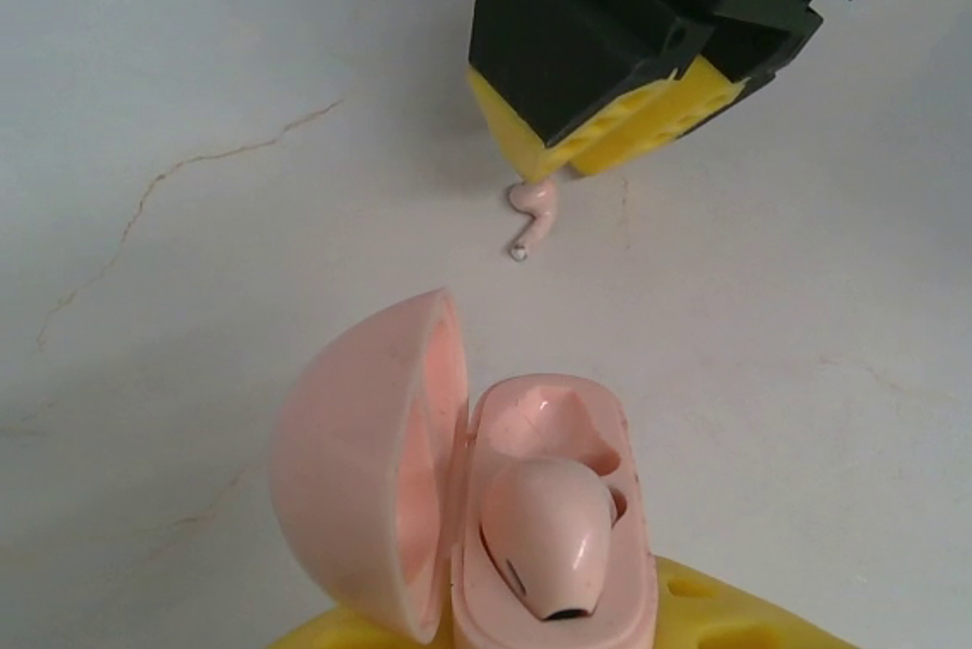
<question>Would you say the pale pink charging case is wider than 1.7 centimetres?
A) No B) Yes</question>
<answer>B</answer>
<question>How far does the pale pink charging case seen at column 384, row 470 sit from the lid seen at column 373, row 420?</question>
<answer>0.6 centimetres</answer>
